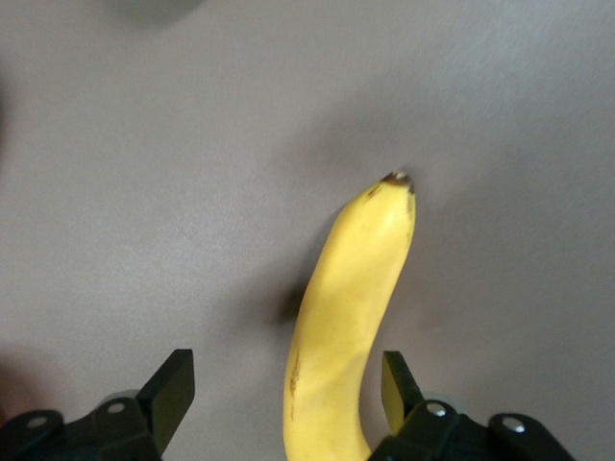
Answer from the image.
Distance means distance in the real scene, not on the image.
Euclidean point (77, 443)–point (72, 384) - 0.138 m
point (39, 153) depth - 0.198 m
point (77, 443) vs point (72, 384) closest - point (77, 443)
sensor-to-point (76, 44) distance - 0.190 m
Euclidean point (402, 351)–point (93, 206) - 0.184 m
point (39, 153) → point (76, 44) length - 0.060 m
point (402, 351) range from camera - 0.201 m
